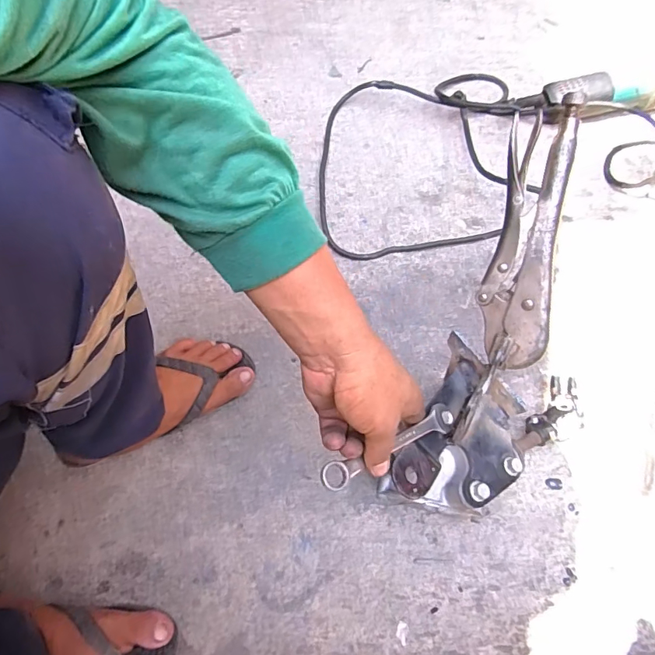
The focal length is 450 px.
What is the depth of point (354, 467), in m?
0.39
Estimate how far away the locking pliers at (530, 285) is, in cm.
37.0
